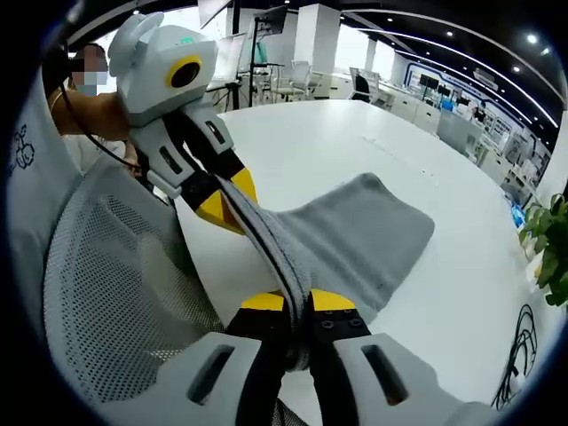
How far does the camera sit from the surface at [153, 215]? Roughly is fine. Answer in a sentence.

Along the camera's viewing axis, the surface at [153, 215] is 0.23 meters out.

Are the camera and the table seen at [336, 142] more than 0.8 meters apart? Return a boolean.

False

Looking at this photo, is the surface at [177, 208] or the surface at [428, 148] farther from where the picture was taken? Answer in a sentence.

Between the surface at [177, 208] and the surface at [428, 148], the greater distance from the camera belongs to the surface at [428, 148].

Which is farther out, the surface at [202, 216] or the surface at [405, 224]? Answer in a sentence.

Of the pair the surface at [202, 216] and the surface at [405, 224], the one farther out is the surface at [405, 224].

